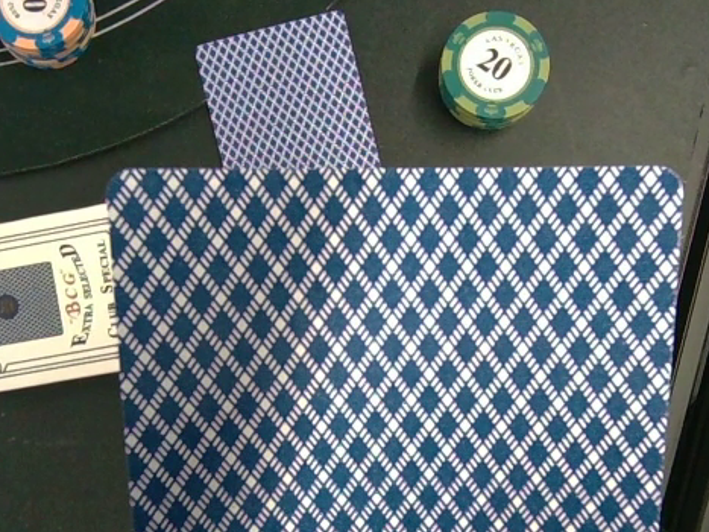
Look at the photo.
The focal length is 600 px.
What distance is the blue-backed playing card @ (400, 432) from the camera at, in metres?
0.068 m, roughly.
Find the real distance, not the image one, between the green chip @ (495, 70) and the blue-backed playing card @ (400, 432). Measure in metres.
About 0.190 m, straight-line.
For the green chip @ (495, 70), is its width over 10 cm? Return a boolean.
False
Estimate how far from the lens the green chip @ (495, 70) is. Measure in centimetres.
22.1 cm.
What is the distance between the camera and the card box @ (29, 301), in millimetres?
228 mm from the camera.
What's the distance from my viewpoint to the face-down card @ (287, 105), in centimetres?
Estimated at 24.2 cm.
